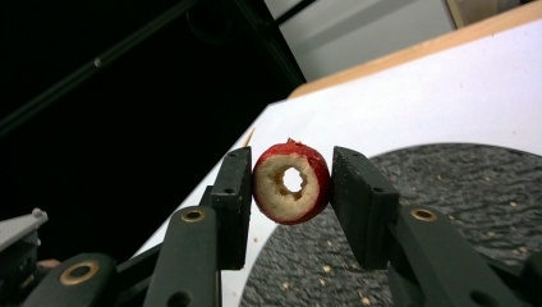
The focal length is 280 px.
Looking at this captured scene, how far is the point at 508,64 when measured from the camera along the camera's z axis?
24.4 centimetres

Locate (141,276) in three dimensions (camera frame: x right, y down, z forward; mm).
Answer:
(-29, 28, 62)

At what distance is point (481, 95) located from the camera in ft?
0.776

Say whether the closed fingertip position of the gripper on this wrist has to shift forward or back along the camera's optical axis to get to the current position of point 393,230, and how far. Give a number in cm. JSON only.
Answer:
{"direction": "back", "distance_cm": 4.4}

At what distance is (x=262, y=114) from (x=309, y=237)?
1.418 feet

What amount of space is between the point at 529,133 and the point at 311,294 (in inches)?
7.07

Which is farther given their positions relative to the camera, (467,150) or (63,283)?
(467,150)

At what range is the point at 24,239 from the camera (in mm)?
203

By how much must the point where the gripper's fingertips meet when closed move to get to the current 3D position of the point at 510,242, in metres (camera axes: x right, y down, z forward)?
(0.108, 0.037, 0.022)

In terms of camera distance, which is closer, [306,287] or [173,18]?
[306,287]

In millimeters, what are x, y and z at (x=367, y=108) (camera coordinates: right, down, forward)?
(121, -56, 347)

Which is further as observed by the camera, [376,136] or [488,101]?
[376,136]

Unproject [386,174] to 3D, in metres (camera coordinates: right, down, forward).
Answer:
(0.089, 0.016, 0.212)

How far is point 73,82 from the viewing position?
3.226ft

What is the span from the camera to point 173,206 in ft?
3.955

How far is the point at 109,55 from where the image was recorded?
3.468ft

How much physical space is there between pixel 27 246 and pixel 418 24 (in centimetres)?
149.8

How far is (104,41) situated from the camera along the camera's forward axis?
106.2 centimetres

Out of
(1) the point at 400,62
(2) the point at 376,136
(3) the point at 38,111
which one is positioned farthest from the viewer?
(3) the point at 38,111

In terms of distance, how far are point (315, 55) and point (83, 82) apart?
3.790 feet

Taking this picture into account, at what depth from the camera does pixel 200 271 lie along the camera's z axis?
50mm

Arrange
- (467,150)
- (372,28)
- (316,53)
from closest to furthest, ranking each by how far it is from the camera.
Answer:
(467,150) < (372,28) < (316,53)

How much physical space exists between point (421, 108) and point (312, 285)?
7.99 inches

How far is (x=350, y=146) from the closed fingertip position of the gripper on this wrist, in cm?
20.9

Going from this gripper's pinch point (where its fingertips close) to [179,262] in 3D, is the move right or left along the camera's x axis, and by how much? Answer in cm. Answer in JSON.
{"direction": "left", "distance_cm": 2.6}

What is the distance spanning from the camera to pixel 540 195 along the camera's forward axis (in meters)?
0.136

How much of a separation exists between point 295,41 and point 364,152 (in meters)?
1.480
